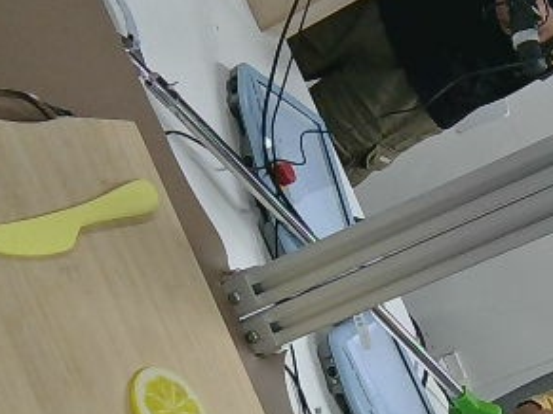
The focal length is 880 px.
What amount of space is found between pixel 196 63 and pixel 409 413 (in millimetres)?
505

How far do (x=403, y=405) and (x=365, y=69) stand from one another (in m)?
0.722

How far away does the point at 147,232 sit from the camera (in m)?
0.598

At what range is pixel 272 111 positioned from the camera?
1.136 metres

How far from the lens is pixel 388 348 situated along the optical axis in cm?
114.0

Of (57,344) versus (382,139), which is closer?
(57,344)

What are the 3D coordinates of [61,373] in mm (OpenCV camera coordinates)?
(-111, 87, 473)

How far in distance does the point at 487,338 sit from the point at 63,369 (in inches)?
87.09

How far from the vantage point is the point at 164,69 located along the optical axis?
3.279 ft

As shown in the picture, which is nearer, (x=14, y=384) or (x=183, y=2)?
(x=14, y=384)

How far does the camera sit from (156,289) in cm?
58.0

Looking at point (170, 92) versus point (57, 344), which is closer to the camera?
point (57, 344)

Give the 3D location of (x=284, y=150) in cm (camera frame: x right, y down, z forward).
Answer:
(1.1, -6.9, 111.4)

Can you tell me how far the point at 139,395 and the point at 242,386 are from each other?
0.393 feet

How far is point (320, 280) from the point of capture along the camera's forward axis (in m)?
0.645

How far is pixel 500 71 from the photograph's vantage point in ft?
5.139

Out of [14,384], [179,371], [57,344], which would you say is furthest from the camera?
[179,371]

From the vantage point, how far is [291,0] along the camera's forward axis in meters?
1.293

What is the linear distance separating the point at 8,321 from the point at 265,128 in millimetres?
633

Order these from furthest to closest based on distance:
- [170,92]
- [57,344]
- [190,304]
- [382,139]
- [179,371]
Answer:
[382,139] → [170,92] → [190,304] → [179,371] → [57,344]

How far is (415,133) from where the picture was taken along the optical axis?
66.30 inches

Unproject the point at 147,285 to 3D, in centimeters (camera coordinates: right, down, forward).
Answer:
(-8.1, 5.1, 57.2)

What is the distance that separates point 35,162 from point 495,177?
291 millimetres
